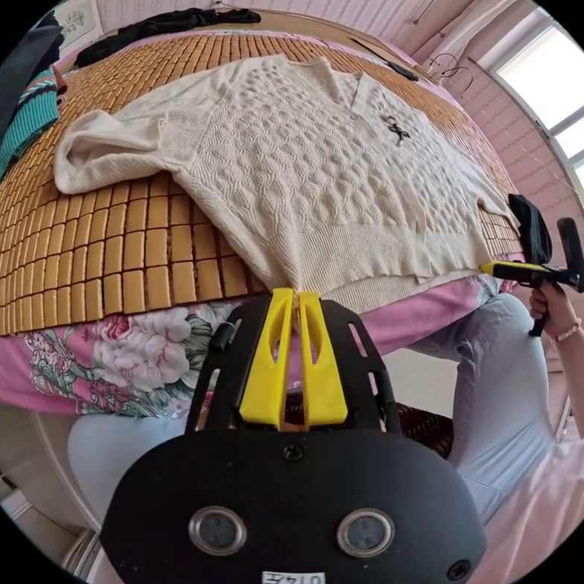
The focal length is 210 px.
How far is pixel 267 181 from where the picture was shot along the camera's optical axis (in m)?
0.228

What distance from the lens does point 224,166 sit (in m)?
0.217

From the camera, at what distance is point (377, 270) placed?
24.6 centimetres

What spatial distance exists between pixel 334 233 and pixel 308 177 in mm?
83

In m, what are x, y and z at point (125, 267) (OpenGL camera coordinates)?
(-0.176, 0.025, -0.179)

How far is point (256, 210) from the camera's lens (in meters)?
0.218

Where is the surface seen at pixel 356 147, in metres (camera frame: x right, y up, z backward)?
(0.105, 0.239, -0.285)

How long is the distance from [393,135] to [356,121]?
92 millimetres

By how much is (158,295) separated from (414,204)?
37.2 centimetres

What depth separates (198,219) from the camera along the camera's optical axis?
210 millimetres

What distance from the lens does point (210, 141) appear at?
0.730ft

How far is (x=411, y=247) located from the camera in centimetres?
26.5

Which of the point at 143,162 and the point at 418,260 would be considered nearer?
the point at 143,162

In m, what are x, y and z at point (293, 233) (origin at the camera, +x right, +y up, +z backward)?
(0.002, 0.065, -0.224)

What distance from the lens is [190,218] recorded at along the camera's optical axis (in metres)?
0.208

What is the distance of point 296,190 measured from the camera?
9.28 inches

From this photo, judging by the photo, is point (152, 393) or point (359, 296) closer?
point (152, 393)

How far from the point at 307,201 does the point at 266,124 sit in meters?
0.152

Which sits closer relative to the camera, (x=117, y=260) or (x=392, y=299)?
(x=117, y=260)

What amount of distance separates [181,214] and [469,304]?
0.465m

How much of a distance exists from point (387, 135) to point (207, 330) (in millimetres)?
463
